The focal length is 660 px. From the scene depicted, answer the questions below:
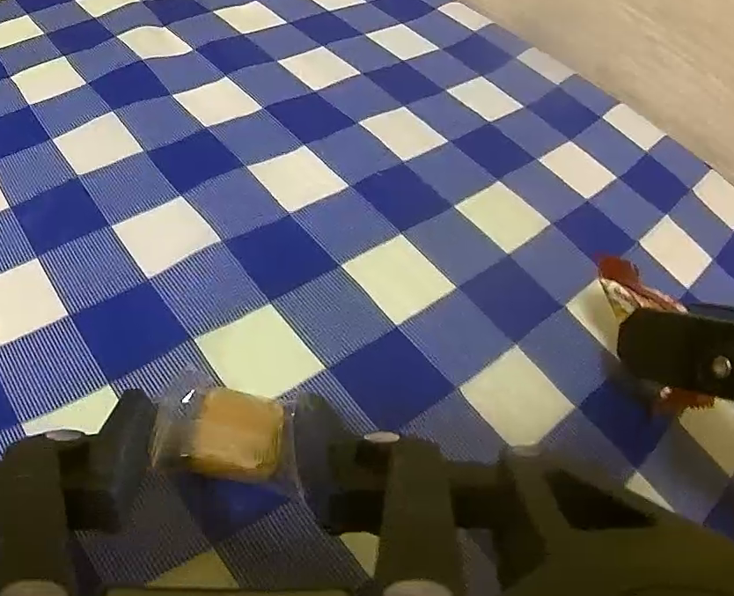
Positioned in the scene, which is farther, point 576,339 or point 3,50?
point 3,50

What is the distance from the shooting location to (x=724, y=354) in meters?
0.142

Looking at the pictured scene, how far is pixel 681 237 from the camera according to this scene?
251 mm

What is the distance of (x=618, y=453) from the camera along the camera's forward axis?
184 millimetres

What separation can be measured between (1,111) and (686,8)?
0.311m

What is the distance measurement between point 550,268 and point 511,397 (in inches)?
2.26

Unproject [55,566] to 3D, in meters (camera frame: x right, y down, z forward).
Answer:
(-0.033, 0.031, 0.063)

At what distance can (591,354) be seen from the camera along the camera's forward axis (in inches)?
8.10

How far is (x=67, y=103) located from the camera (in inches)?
9.41

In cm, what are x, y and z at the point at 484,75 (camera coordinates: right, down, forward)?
(6.0, -10.5, 30.1)

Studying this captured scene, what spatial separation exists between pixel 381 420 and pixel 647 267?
0.127m

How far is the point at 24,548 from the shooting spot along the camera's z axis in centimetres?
6.4

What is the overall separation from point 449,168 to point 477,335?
7.8cm

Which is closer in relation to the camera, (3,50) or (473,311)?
(473,311)

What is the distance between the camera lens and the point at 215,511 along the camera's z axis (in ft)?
0.498

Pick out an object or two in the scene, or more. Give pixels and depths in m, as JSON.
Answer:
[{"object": "red candy", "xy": [624, 285], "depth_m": 0.182}]

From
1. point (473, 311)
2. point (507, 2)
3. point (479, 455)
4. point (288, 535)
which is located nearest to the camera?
point (288, 535)

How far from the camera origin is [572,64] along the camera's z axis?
1.067 ft
